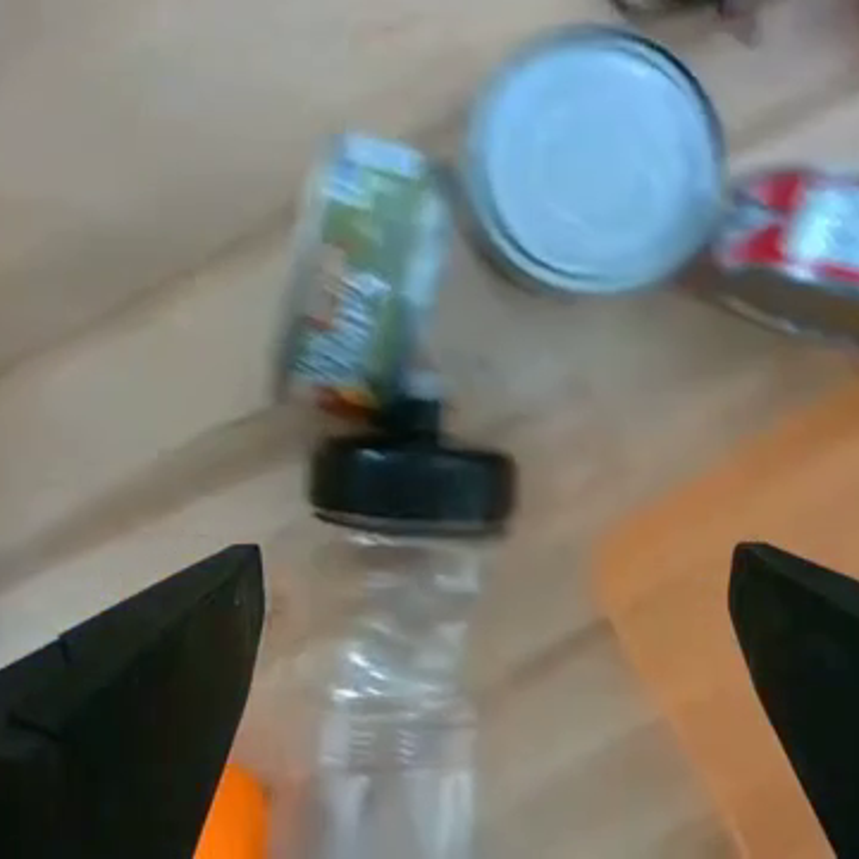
With the camera turning leftward, would whatever is at the centre of the current view leave the shot earlier or later than the silver-topped can near x=590, y=156? later
Which horizontal direction in the camera image points from the silver-topped can near x=590, y=156 toward the black cap near x=413, y=487: left or right? left
